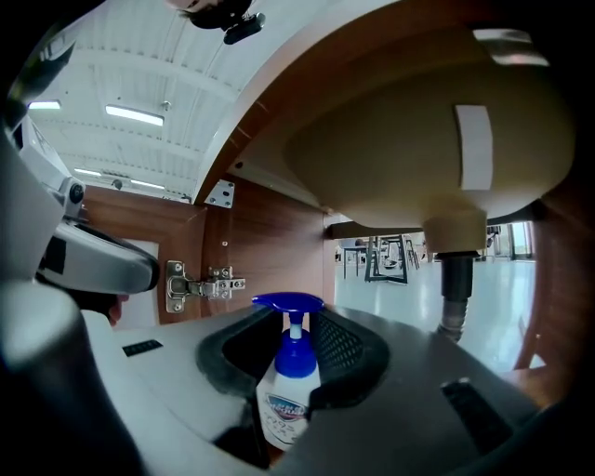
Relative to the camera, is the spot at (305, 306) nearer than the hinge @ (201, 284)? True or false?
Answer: true
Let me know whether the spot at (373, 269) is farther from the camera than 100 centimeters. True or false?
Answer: true
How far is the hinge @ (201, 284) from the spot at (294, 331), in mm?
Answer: 125 millimeters
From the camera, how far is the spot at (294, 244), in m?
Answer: 0.310 meters
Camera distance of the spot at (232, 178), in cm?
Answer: 21.6 centimeters
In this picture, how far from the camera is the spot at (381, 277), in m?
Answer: 1.483 meters
